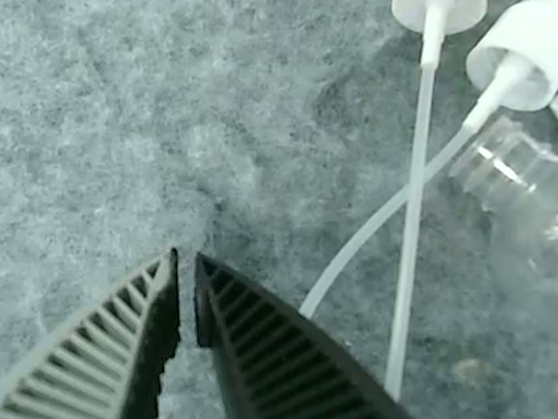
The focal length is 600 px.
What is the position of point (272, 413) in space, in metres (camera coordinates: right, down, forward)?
(-0.001, 0.030, 0.089)

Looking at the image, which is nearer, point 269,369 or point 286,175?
point 269,369

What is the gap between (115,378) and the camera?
0.310 ft

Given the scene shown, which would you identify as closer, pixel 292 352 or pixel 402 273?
pixel 292 352

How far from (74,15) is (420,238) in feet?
0.34

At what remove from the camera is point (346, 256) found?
144 millimetres

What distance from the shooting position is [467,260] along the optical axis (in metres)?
0.14

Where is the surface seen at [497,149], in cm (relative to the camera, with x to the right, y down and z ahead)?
(5.3, -1.5, 15.0)

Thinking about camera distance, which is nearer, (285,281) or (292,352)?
(292,352)

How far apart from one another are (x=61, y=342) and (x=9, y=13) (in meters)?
0.10

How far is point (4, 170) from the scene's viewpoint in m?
0.15

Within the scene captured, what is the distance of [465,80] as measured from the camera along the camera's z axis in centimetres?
15.4

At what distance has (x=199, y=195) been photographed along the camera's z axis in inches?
5.75

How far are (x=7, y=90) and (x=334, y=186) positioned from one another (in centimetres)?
8.7

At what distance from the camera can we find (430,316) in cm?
14.3

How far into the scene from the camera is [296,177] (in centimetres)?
14.7

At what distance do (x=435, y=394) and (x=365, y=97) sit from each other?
2.86 inches

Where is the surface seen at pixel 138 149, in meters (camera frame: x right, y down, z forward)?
(-0.035, -0.015, 0.148)

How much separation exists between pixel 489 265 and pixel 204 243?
0.07 m

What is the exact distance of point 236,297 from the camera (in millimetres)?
121

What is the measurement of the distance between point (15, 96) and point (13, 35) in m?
0.02
